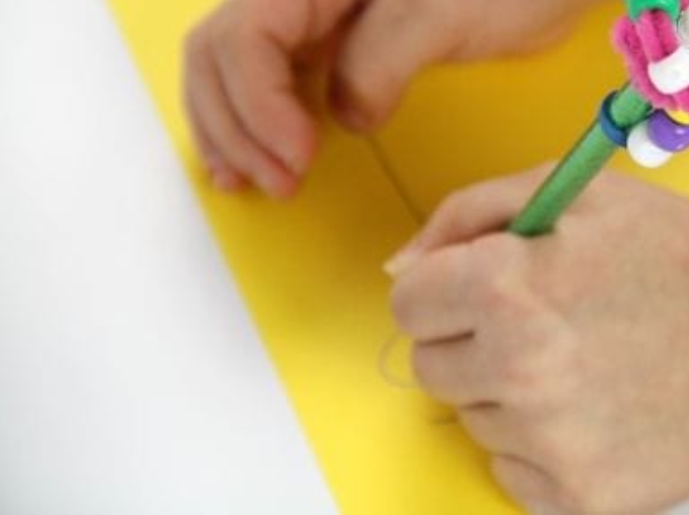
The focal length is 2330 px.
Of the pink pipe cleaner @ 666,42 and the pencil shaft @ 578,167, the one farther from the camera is the pencil shaft.
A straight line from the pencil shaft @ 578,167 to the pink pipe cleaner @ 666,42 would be 8 centimeters long.
